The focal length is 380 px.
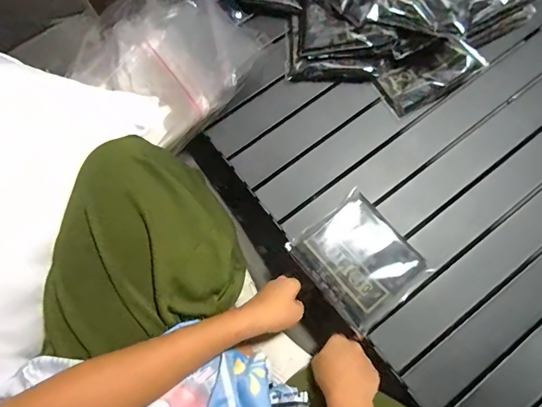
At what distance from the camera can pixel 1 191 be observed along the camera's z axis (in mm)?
430

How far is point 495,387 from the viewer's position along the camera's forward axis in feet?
1.495

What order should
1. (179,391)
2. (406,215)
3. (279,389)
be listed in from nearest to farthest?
(179,391) → (279,389) → (406,215)

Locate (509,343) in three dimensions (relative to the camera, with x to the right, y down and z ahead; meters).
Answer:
(0.288, 0.170, 0.471)

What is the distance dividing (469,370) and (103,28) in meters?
0.676

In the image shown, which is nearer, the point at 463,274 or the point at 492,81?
the point at 463,274

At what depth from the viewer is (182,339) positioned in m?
0.386

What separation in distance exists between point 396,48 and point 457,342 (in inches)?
15.68

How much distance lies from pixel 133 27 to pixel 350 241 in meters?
0.434

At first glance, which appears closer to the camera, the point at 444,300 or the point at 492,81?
the point at 444,300

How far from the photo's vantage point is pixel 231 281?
465 mm

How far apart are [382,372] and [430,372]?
0.055m

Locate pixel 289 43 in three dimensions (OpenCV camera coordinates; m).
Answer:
(0.028, -0.246, 0.587)

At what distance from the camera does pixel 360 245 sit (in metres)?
0.492

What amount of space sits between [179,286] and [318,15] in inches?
17.01

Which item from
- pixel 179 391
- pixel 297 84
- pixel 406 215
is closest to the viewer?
pixel 179 391

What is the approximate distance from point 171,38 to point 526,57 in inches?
21.14

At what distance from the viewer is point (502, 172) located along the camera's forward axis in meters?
0.535

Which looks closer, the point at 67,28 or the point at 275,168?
the point at 275,168

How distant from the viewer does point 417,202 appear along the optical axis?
1.703ft

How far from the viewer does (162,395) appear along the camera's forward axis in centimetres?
39.6

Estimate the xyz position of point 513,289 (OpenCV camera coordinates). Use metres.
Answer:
(0.304, 0.108, 0.488)

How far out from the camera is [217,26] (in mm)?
534
